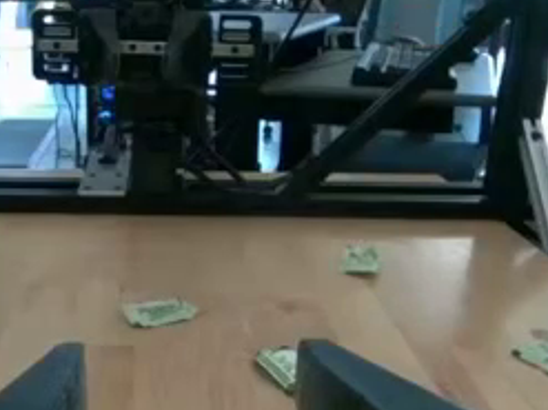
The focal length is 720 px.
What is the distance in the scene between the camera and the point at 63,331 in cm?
49.4

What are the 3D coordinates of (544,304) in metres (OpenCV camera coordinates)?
(0.205, 0.079, 0.613)

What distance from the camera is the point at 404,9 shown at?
2600 millimetres

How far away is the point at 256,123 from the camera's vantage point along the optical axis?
1264mm

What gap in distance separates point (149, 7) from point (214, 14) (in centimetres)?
5.3

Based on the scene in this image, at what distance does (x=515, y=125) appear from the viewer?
79.7 cm

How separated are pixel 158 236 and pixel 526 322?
32.2cm

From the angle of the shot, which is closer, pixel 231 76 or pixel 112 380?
pixel 112 380

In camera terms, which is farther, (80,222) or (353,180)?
(353,180)

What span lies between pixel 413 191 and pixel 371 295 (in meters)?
0.284

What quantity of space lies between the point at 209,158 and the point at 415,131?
572 mm

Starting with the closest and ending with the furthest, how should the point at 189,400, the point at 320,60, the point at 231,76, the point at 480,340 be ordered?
the point at 189,400
the point at 480,340
the point at 231,76
the point at 320,60

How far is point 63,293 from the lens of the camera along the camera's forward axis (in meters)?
0.551

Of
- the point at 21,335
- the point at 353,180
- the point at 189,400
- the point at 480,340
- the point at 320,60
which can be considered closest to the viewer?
the point at 189,400

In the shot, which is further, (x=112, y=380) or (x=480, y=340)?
(x=480, y=340)

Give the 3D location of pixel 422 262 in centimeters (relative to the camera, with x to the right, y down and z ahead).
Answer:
(12.7, 5.2, 68.0)

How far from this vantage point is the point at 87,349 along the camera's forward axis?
0.473 m

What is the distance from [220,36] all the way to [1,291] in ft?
0.891

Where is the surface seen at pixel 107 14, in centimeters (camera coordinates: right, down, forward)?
(-13.4, -15.2, 56.6)

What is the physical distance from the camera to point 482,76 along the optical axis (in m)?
1.198

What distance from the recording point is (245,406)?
0.427m

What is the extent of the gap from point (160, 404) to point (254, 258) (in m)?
0.255

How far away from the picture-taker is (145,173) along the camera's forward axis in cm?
75.8
